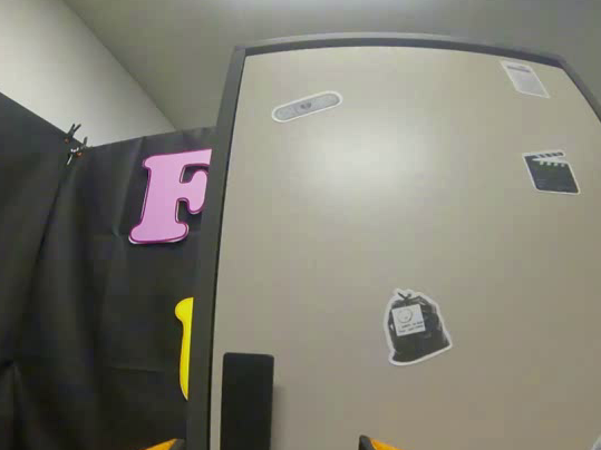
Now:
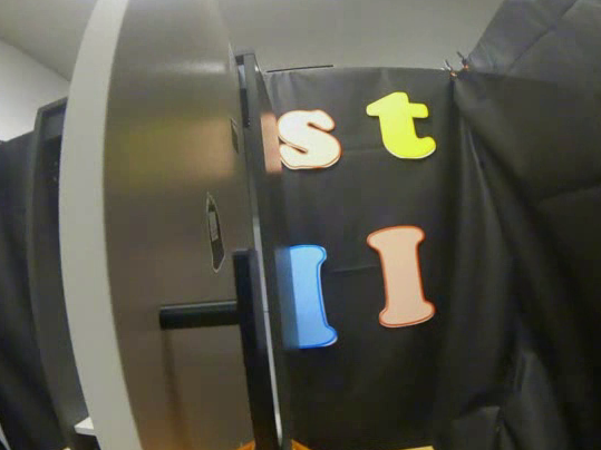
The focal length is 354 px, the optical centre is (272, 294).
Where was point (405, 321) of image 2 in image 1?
hidden
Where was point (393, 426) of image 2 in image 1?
out of view
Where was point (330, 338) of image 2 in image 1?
hidden
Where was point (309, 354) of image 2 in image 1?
hidden
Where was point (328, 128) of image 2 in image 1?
hidden
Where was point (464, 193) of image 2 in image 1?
out of view
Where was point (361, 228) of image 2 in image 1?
hidden
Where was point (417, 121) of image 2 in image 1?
hidden
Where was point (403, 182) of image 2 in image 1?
hidden
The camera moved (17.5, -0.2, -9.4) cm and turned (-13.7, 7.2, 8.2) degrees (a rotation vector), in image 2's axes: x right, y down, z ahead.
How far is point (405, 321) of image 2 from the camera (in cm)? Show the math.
Same point in image 1: hidden, so can't triangulate
Estimated depth ≈ 93.2 cm
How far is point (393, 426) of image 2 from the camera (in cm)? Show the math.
Same point in image 1: out of view, so can't triangulate
Estimated depth ≈ 94.1 cm
